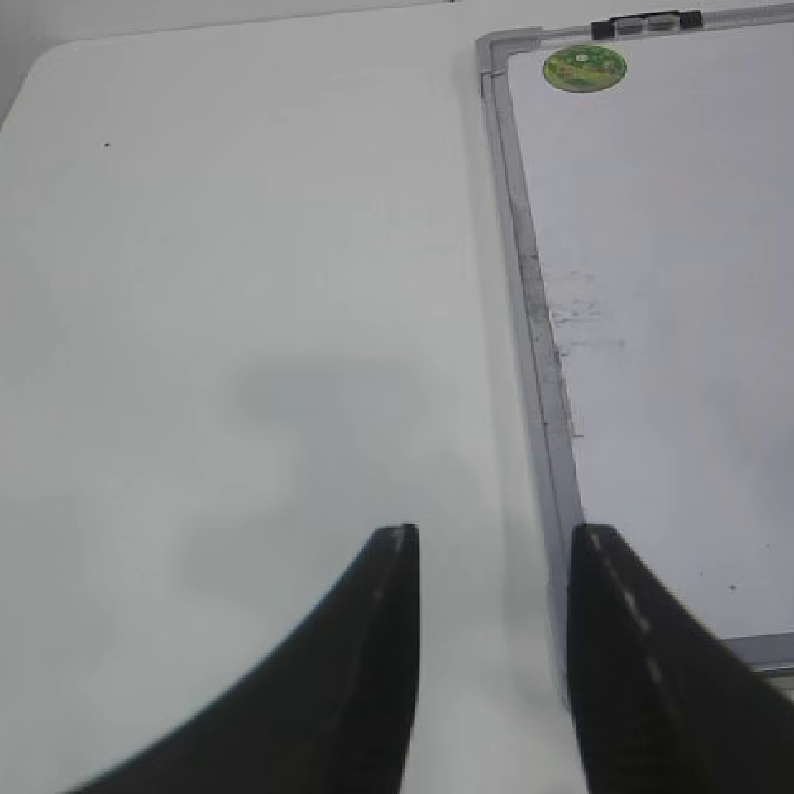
[request] tcp to the board @ x=766, y=219 along the approach axis, how far
(Unit: centimeters) Reply in plain English.
[reply] Only counting the approach direction, the board @ x=766, y=219 is forward of the fingertip plane by 34.5cm.
[request] How far must the arm move sideways so the gripper is aligned with the board @ x=766, y=219, in centimeters? Reply in plain English.
[reply] Compared with the fingertips, the board @ x=766, y=219 sits off to the side by 15.1cm right.
